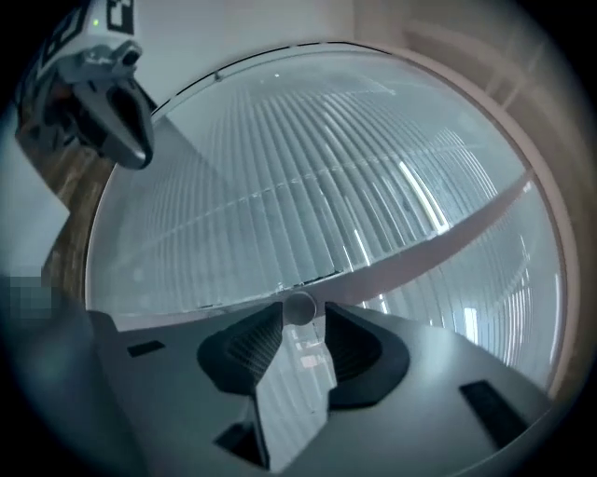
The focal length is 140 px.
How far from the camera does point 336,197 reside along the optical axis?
0.196m

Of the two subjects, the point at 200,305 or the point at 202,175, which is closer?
the point at 200,305

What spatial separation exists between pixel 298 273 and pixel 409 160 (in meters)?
0.272

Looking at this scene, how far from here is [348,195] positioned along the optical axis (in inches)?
7.63

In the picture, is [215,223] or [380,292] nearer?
[380,292]

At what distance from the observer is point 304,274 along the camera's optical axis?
16.7 centimetres

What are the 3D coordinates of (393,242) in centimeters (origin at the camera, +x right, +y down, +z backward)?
(11.9, 0.7, -16.0)

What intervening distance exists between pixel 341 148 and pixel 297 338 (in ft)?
0.983

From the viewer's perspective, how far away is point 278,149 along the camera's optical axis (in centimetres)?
24.1

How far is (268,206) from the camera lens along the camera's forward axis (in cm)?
20.6

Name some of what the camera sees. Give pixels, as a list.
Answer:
- small round knob (299, 307)

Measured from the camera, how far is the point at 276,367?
138 mm

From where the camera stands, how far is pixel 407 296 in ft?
0.459

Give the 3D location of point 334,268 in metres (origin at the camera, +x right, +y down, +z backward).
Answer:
(0.041, 0.038, -0.161)

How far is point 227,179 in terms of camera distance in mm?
237

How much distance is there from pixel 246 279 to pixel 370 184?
22.5cm

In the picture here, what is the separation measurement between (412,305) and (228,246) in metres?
0.263

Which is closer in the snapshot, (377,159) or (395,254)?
(395,254)
